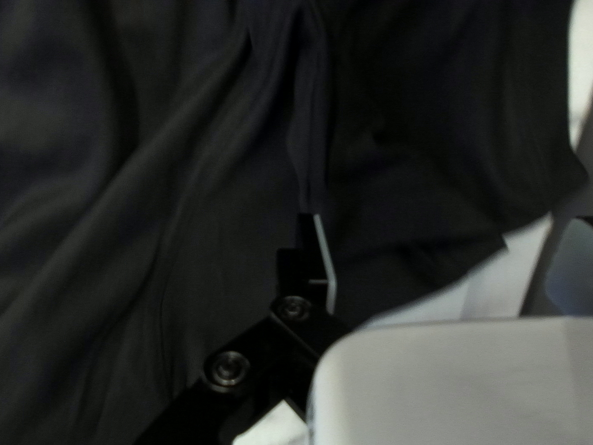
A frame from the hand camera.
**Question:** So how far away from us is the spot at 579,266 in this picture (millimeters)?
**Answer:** 145 mm.

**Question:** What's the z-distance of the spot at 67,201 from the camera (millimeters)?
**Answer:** 196 mm.

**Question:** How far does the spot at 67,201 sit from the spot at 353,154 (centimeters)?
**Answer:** 13.8 cm.

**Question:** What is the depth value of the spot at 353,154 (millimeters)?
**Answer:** 212 mm.

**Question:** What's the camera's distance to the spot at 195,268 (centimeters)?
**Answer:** 22.6 cm.

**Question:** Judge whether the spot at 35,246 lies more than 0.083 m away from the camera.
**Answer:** Yes.

